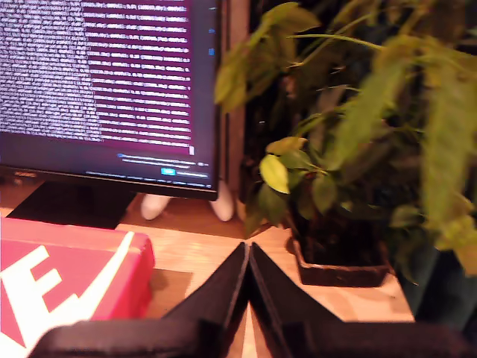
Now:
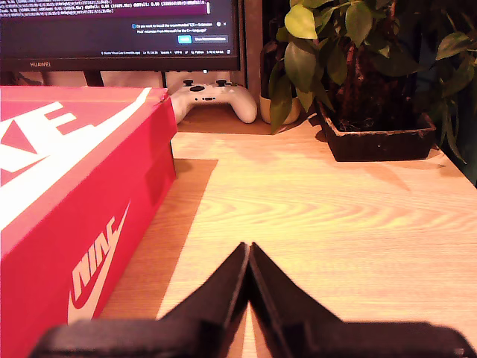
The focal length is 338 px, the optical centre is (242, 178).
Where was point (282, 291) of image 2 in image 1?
on the gripper
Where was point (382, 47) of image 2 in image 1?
[345, 201]
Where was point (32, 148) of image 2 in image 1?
[21, 336]
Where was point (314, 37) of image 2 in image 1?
[286, 191]
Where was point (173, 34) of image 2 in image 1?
[157, 166]
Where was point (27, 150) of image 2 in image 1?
[17, 339]
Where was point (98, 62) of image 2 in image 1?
[83, 179]
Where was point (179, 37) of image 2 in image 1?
[163, 169]
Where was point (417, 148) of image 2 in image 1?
[373, 280]
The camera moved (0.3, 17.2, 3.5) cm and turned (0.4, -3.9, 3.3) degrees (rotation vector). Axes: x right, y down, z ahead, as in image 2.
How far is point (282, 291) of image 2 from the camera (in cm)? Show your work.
In image 1: it moves with the camera, so can't triangulate
Depth by eye ≈ 9.2 cm
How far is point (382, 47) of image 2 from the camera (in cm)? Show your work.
In image 1: (345, 201)
Lens distortion: small
Without the rotation = (345, 201) rotated by (-0.4, 3.9, -3.3) degrees = (372, 197)
Disparity in y = 197 − 47 = 150 px
Pixels from centre = 197 − 178 = 19 px
Depth = (focal length × move down − pixels from centre × move ahead) ÷ disparity = (338 × 17.2 − 19 × 3.5) ÷ 150 = (5813.6 − 66.5) ÷ 150 = 5747.1 ÷ 150 = 38.3 cm
